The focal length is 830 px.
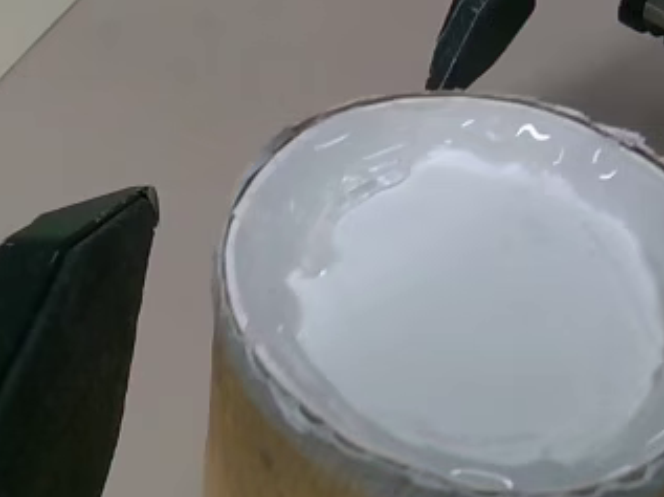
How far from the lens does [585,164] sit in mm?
85

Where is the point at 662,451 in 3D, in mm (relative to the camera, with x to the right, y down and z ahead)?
(27, 16, 68)

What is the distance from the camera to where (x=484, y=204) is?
84 mm

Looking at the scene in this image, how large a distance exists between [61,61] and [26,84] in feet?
0.068

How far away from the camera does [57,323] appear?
0.072 meters

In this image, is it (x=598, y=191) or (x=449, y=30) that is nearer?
(x=598, y=191)

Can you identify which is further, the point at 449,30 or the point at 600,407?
the point at 449,30

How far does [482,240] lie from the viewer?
0.081m

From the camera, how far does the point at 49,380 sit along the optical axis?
2.76 inches

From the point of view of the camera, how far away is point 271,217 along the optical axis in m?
0.080

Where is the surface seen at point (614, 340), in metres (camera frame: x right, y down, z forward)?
(0.025, 0.008, 0.073)

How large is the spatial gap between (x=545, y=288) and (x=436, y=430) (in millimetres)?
18

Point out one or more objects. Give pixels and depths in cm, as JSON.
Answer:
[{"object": "top cup", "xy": [472, 393], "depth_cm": 7.1}]

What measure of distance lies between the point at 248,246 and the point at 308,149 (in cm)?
1.7

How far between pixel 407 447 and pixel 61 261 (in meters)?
0.034

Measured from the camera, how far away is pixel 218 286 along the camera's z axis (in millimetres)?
76

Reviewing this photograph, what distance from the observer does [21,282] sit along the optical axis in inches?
2.83
